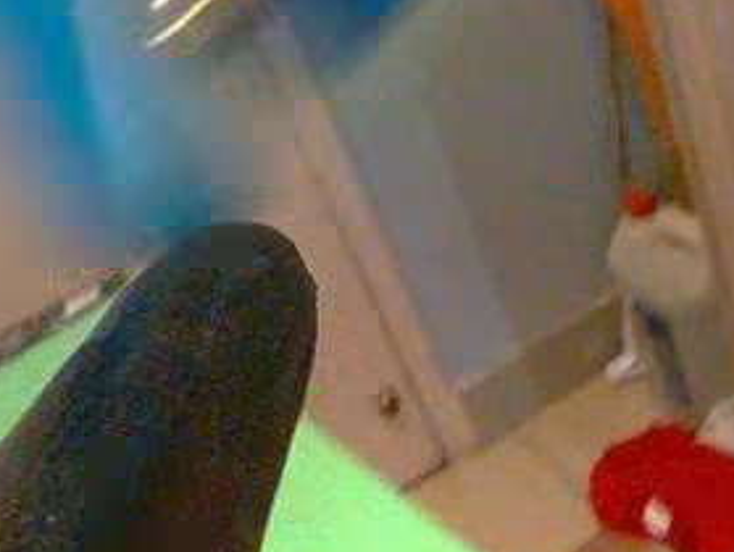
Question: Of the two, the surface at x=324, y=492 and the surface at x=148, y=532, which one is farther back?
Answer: The surface at x=324, y=492 is more distant.

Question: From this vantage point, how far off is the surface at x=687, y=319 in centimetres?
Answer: Approximately 103.3 cm.

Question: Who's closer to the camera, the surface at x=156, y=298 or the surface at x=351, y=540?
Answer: It looks like the surface at x=156, y=298 is nearer.

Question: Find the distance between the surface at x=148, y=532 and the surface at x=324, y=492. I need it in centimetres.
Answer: 42.8 cm or so.

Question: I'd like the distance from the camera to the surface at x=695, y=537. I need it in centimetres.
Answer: The depth is 100.3 cm.

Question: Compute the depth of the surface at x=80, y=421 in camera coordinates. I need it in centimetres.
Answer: Roughly 7.2 cm.

